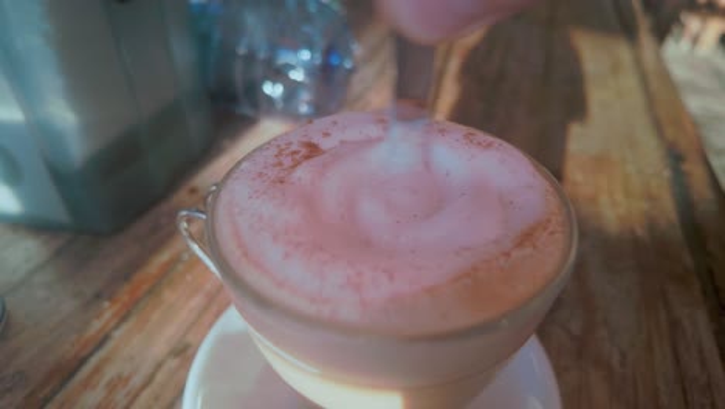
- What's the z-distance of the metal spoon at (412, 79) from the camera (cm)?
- 25.5 cm.
